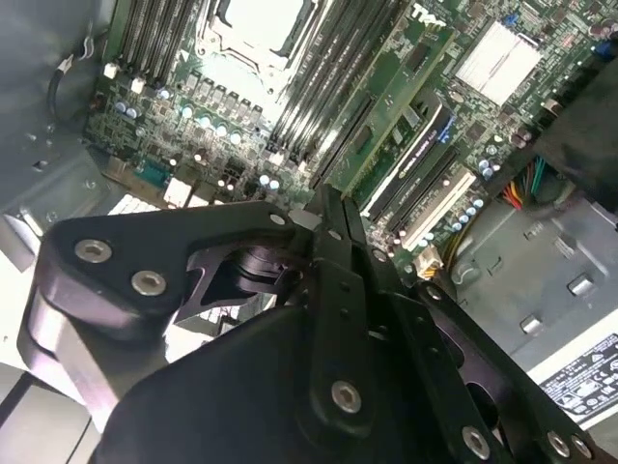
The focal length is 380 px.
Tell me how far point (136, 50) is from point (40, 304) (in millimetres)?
258

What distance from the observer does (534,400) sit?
0.303ft

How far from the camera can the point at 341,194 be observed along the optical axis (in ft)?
0.548

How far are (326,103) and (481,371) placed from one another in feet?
0.768

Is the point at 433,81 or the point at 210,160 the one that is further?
the point at 210,160

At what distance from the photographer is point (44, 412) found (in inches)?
56.68

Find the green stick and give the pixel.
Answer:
(402, 92)

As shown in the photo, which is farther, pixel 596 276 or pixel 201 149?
pixel 201 149

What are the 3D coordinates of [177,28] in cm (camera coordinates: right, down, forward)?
(-9.2, -14.1, 26.7)

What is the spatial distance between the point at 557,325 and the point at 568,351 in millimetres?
16

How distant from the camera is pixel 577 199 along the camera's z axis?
0.253 metres

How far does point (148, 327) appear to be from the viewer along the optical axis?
0.070m

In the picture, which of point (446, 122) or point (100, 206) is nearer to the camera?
point (446, 122)

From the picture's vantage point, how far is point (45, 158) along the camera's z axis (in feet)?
0.792

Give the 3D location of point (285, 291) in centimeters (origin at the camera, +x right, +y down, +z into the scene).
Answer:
(-0.7, 1.9, 11.5)

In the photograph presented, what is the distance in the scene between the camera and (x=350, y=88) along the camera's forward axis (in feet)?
0.936

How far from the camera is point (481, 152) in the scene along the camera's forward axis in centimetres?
31.0

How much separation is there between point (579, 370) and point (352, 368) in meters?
0.230
